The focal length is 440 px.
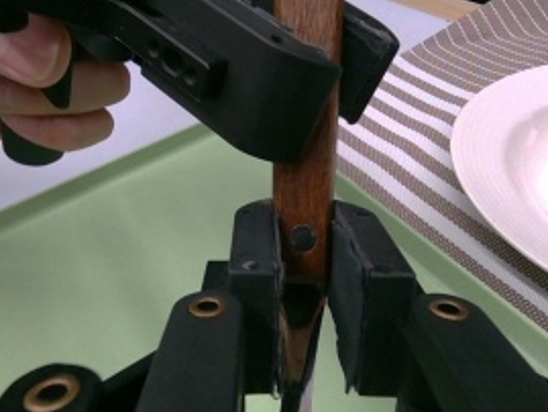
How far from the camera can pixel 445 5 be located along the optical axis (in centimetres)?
47.4

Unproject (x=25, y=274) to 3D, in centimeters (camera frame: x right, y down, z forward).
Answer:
(-14.8, 4.1, 25.7)

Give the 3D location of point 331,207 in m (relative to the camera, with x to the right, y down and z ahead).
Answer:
(0.011, 0.000, 0.086)

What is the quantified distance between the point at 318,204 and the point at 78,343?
18.8cm

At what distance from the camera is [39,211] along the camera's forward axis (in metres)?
0.29

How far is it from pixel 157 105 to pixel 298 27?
32.3 cm

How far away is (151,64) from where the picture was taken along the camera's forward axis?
88 millimetres

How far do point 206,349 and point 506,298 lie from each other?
0.20 meters

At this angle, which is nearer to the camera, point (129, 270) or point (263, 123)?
point (263, 123)

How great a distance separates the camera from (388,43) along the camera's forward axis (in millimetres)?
106

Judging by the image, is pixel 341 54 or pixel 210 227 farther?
pixel 210 227

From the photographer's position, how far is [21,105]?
0.15 metres

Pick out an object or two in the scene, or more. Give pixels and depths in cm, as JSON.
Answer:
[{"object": "handle", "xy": [306, 204], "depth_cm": 8.4}]

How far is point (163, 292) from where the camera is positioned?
0.24 meters

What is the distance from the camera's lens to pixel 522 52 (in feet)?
1.24

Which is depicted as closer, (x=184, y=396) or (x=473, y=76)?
(x=184, y=396)

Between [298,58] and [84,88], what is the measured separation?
103 mm

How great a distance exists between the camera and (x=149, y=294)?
0.24 metres
